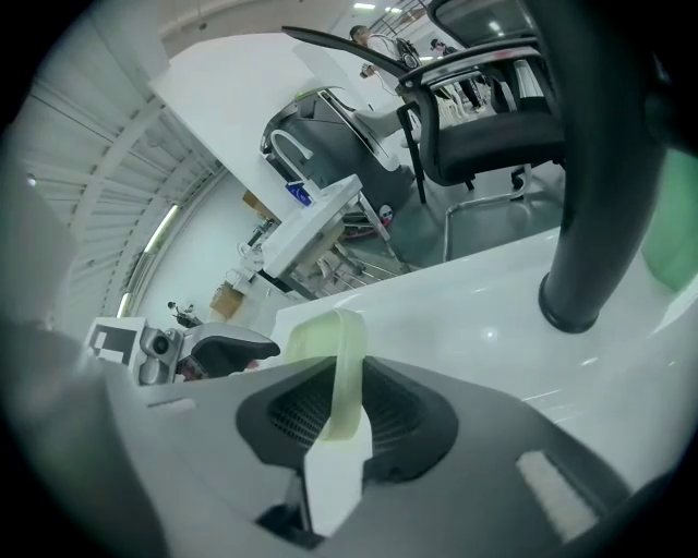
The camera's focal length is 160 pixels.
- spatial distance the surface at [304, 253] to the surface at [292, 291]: 1380 millimetres.
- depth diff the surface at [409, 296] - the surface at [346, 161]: -771 millimetres.
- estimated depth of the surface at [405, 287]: 152 millimetres.
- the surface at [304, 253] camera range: 564 millimetres.
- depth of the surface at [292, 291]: 1820 millimetres.
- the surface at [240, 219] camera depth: 3706 millimetres.
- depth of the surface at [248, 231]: 3899 millimetres.
